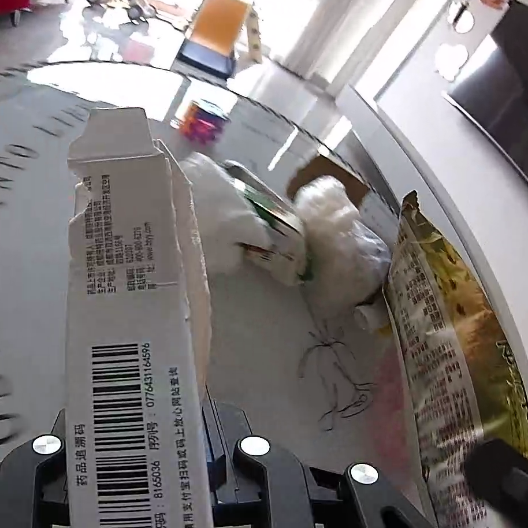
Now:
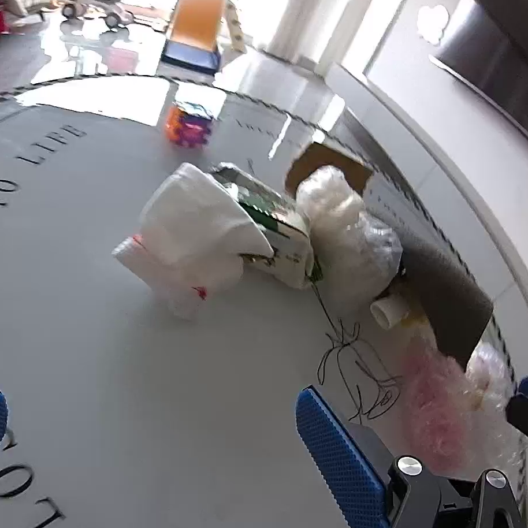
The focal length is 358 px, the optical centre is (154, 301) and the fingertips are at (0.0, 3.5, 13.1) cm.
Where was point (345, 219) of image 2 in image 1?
[339, 226]
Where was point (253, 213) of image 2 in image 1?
[256, 207]
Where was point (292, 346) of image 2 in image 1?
[277, 339]
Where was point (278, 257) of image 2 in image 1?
[273, 252]
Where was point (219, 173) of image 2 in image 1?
[226, 169]
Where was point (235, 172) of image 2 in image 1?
[241, 170]
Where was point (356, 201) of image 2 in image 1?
[352, 211]
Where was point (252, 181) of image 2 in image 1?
[255, 180]
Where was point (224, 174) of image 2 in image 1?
[230, 171]
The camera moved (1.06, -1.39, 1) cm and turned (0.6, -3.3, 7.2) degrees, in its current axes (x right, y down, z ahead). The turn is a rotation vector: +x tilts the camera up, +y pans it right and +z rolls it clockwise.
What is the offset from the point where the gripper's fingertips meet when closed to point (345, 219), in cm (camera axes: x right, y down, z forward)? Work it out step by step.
In image 1: (339, 226)
Lens distortion: too large to triangulate
Depth ≈ 21.5 cm
Right of the camera ≈ 13.0 cm
Down from the camera ≈ -5.6 cm
Offset = (right, down, depth) − fingertips = (13.0, -5.6, 21.5) − (0.0, 3.5, 13.1) = (13.0, -9.1, 8.4) cm
Would closing now pinch that exact spot? no
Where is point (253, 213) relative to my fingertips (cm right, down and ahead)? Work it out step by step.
In image 1: (256, 207)
Lens distortion: small
With the camera's turn undone = (256, 207) rotated by (-0.6, 3.3, -7.2) degrees = (266, 196)
Shift in y = 196 − 213 = -17 px
Pixels from centre = 196 − 301 = -105 px
Depth = (focal length × move down − pixels from centre × move ahead) / shift = (358 × (-1.39) − (-105) × 1) / (-17) = (-497.62 − (-105)) / (-17) = -392.62 / (-17) = 23.1 cm
Right of the camera ≈ 6.7 cm
Down from the camera ≈ -6.0 cm
Offset = (right, down, depth) − fingertips = (6.7, -6.0, 23.1) − (0.0, 3.5, 13.1) = (6.7, -9.5, 10.0) cm
Would closing now pinch that exact spot? no
